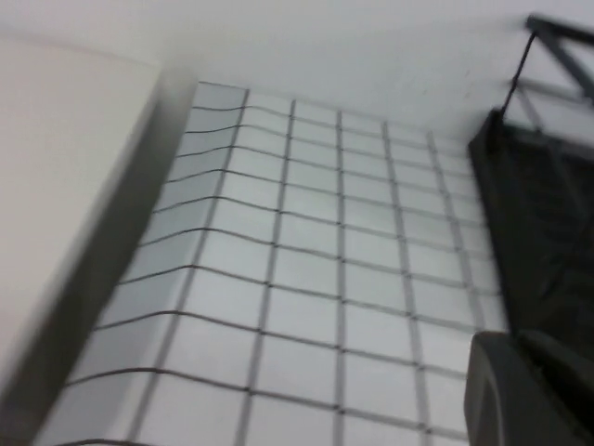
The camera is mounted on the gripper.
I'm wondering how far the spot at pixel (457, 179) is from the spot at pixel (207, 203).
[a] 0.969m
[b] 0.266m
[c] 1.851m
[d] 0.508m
[b] 0.266m
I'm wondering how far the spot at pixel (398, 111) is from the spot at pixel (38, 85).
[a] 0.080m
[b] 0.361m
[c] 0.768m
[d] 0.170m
[b] 0.361m
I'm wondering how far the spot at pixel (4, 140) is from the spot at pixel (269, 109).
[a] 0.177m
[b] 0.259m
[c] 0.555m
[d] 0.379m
[b] 0.259m
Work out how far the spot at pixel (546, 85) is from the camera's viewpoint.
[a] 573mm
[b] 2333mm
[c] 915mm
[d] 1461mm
[a] 573mm
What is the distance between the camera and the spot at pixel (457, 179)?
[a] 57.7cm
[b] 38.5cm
[a] 57.7cm
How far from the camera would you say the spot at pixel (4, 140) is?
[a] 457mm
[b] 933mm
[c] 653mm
[a] 457mm
